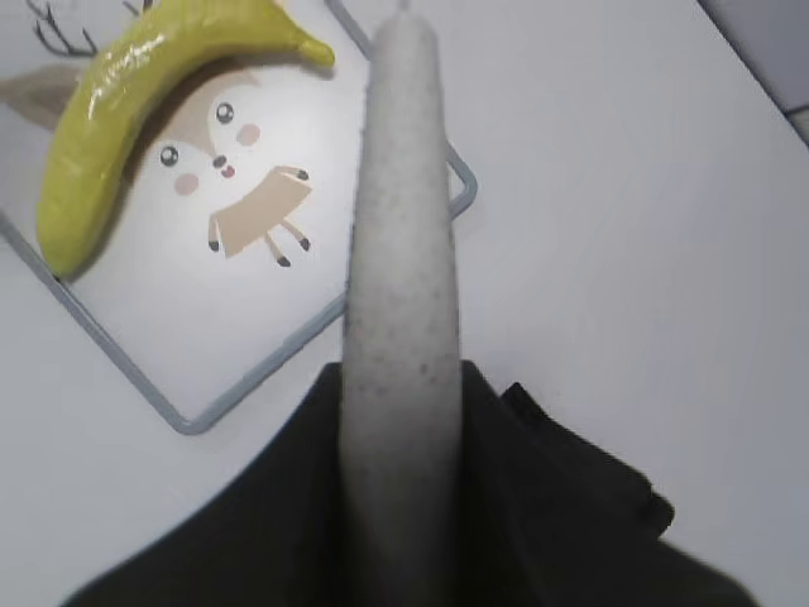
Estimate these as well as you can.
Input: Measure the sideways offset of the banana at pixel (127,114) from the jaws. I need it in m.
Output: 0.132 m left
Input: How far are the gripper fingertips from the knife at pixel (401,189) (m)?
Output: about 0.047 m
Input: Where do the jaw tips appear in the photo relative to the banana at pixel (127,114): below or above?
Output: below
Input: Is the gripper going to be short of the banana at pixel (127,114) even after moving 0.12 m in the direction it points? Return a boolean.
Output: true
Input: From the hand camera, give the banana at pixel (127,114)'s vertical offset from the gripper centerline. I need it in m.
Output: 0.020 m up
